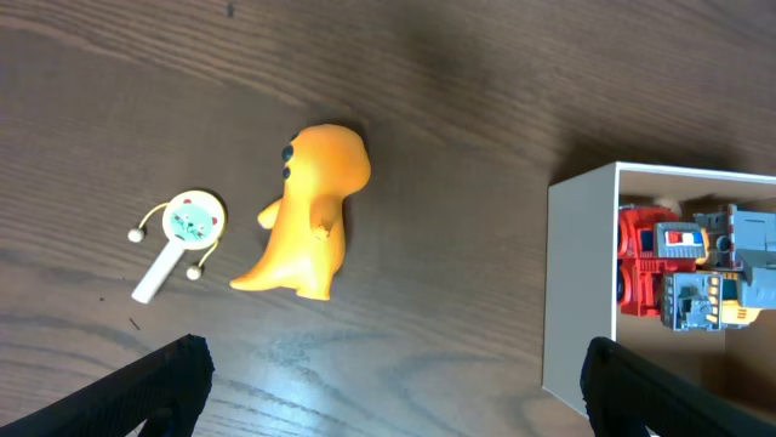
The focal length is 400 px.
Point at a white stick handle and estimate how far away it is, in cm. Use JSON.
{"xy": [171, 254], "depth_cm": 32.9}
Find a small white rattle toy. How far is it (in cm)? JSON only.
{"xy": [195, 213], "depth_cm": 33.5}
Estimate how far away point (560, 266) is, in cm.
33.9
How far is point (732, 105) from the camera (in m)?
0.402
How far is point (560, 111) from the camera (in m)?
0.384
